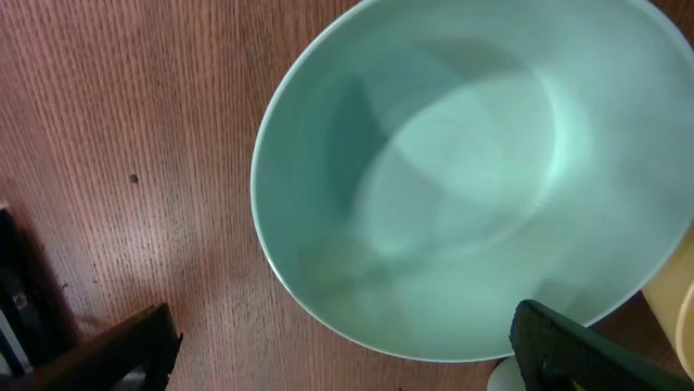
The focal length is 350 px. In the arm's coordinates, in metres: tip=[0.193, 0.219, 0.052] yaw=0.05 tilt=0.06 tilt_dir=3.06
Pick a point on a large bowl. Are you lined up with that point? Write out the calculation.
Large bowl: at (473, 168)
Spot straight below the gripper: (355, 213)
Gap right in the picture ≈ 0.048 m
Gap up in the picture ≈ 0.020 m
Picture right, in the arm's axes = (cos(yaw), sin(yaw)) = (cos(0.05), sin(0.05)) = (0.999, 0.050)
Picture up, in the arm's axes = (-sin(yaw), cos(yaw)) = (-0.050, 0.999)
Move = gap right · picture right + gap up · picture up = 0.048 · (0.999, 0.050) + 0.020 · (-0.050, 0.999) = (0.047, 0.022) m
Target = tip + move = (0.193, 0.219) + (0.047, 0.022) = (0.240, 0.241) m
Distance to move = √(0.047² + 0.022²) = 0.052 m
Lined up (within 0.02 m)? 0.052 ≥ 0.02, so no
